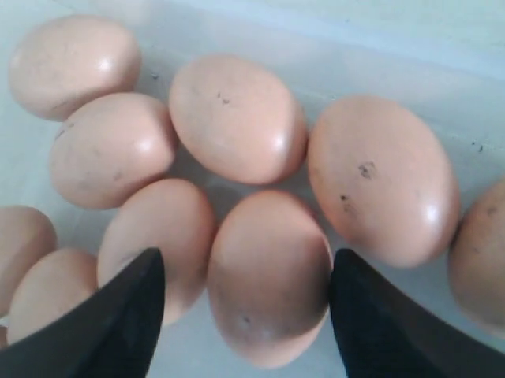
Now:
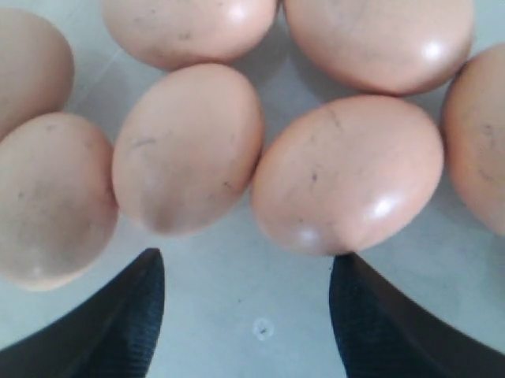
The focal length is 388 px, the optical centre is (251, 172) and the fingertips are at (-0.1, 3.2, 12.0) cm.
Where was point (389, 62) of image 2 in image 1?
[248, 159]
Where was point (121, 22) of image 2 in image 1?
[72, 190]
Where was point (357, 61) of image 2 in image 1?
[228, 161]
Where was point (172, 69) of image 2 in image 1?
[122, 202]
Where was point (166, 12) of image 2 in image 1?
[96, 169]
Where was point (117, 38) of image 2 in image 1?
[75, 202]
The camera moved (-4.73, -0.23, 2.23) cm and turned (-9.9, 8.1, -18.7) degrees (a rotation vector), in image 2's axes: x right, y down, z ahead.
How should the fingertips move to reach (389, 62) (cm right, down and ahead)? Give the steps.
Match in image 1: (248, 159)
Lens distortion: small
Corrected for the turn = (248, 159) rotated by (9.9, -8.1, 18.7) degrees = (209, 82)
Disparity in x = 209 - 389 = -180 px
Pixels from centre = 209 - 251 = -42 px
Depth = (focal length * move right - pixels from centre * move ahead) / disparity = (388 * (-4.73) - (-42) * 2.23) / (-180) = (-1835.24 - (-93.66)) / (-180) = -1741.58 / (-180) = 9.7 cm
Right of the camera = (x - centre x) * depth / focal length = (389 - 251) * 9.7 / 388 = 3.4 cm
Down from the camera = (y - centre y) * depth / focal length = (62 - 172) * 9.7 / 388 = -2.8 cm
Offset = (right, down, depth) - fingertips = (3.4, -2.8, 9.7) - (-0.1, 3.2, 12.0) = (3.5, -6.0, -2.3) cm
If I closed now, would that point be between the fingertips? no
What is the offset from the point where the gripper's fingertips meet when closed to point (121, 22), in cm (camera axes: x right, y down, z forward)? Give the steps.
Match in image 1: (72, 190)
Lens distortion: small
Corrected for the turn = (72, 190) rotated by (9.9, -8.1, 18.7) degrees = (12, 48)
Disparity in x = 12 - 121 = -109 px
Pixels from centre = 12 - 251 = -239 px
Depth = (focal length * move right - pixels from centre * move ahead) / disparity = (388 * (-4.73) - (-239) * 2.23) / (-109) = (-1835.24 - (-532.97)) / (-109) = -1302.27 / (-109) = 11.9 cm
Right of the camera = (x - centre x) * depth / focal length = (121 - 251) * 11.9 / 388 = -4.0 cm
Down from the camera = (y - centre y) * depth / focal length = (22 - 172) * 11.9 / 388 = -4.6 cm
Offset = (right, down, depth) - fingertips = (-4.0, -4.6, 11.9) - (-0.1, 3.2, 12.0) = (-3.9, -7.8, -0.1) cm
If I closed now, would that point be between the fingertips? no
